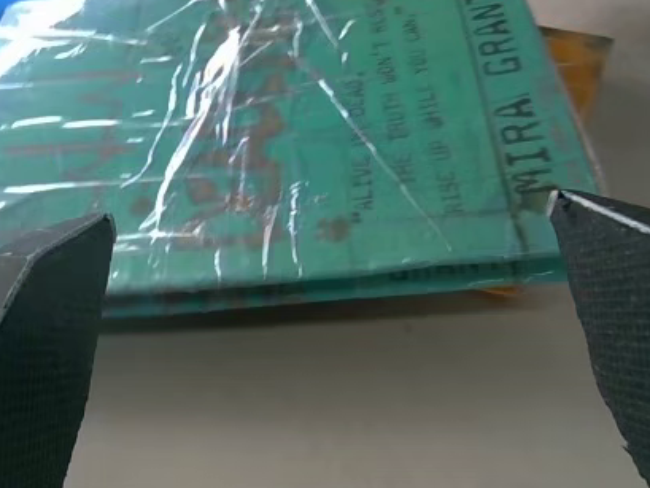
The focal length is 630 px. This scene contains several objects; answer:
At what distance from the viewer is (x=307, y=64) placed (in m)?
0.265

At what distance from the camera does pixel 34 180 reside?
0.804 feet

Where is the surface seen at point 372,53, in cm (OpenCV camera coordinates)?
(2.0, -8.2, 26.5)

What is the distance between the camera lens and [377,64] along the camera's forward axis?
262mm

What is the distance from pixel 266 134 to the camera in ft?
0.810

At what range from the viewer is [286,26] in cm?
27.8

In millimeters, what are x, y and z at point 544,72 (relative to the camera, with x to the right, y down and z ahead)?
(87, -68, 251)

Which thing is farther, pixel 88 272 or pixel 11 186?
pixel 11 186

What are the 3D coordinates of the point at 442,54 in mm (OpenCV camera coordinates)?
(49, -79, 261)

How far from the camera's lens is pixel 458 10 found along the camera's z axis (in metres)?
0.275

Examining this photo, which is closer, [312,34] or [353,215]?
[353,215]

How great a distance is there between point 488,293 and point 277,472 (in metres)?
0.102

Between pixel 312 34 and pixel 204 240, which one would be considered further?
pixel 312 34

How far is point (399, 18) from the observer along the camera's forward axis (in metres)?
0.275

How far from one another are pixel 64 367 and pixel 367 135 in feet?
0.599

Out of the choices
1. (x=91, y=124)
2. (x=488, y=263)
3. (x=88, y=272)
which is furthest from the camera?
(x=91, y=124)

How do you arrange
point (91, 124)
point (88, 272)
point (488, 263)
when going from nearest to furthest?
point (88, 272) < point (488, 263) < point (91, 124)

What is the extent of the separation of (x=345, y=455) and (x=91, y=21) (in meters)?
0.231

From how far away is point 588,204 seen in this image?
0.297ft

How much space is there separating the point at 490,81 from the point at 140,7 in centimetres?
17.1

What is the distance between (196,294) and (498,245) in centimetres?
10.3

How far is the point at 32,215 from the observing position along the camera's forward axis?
0.236 m

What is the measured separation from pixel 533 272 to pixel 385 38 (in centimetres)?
12.0
